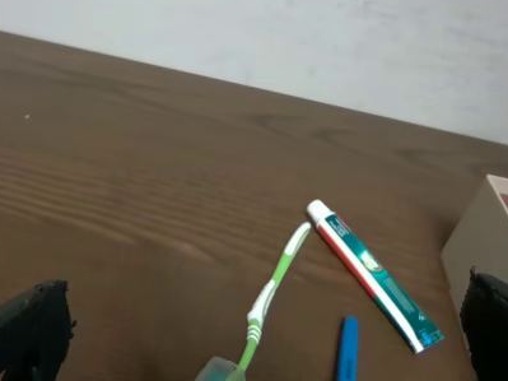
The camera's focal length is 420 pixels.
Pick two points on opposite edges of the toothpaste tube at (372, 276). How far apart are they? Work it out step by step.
Real span ~ 14.4 cm
Edges: (311, 202), (430, 345)
Apparent span = sqrt((430 - 311)**2 + (345 - 202)**2) = 186 px
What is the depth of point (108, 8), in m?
0.591
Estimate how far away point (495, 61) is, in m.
0.564
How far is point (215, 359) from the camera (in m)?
0.244
